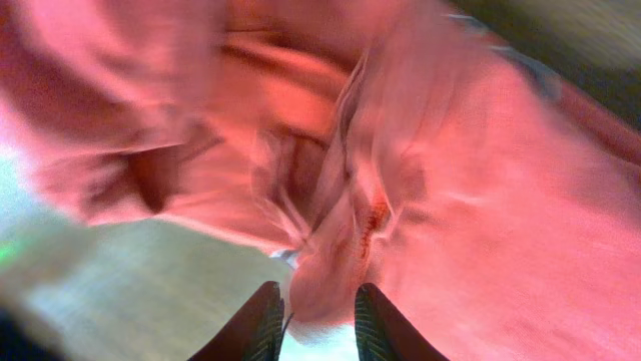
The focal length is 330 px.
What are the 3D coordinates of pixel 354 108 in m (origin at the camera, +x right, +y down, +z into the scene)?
(0.014, -0.027, 0.125)

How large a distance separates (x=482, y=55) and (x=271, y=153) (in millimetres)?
87

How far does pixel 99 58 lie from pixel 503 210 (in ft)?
0.513

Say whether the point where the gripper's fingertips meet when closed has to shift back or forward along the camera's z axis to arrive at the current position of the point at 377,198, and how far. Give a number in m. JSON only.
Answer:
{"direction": "forward", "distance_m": 0.040}

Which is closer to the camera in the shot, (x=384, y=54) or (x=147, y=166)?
(x=384, y=54)

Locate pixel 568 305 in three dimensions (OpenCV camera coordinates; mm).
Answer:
(109, 54, 139)

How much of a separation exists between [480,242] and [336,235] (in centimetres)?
6.2

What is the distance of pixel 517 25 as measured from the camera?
12.6 centimetres

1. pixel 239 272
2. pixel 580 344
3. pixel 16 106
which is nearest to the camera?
pixel 16 106

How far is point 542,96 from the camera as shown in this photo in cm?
11.5

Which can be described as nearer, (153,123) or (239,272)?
(153,123)

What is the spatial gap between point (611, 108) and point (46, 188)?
22.9 cm

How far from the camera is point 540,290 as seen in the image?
140 mm

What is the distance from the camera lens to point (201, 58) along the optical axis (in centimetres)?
11.5

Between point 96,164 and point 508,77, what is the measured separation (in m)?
0.160

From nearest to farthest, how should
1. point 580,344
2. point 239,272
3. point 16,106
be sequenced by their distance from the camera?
point 16,106 < point 580,344 < point 239,272

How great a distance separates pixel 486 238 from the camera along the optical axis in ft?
0.453

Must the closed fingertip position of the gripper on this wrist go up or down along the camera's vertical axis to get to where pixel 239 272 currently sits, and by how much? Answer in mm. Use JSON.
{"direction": "down", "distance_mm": 21}

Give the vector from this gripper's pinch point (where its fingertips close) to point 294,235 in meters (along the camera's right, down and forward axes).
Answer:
(-0.010, -0.010, 0.051)

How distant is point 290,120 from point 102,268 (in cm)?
18.7

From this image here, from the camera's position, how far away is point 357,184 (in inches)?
5.23

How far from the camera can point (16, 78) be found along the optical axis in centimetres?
10.6

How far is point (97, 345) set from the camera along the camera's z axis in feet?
0.837

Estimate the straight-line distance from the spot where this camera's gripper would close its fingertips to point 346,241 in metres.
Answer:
0.048

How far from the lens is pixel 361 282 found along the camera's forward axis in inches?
5.82

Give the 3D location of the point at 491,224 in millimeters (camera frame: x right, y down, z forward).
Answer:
(72, 18, 135)

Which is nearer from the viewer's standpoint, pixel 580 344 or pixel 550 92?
pixel 550 92
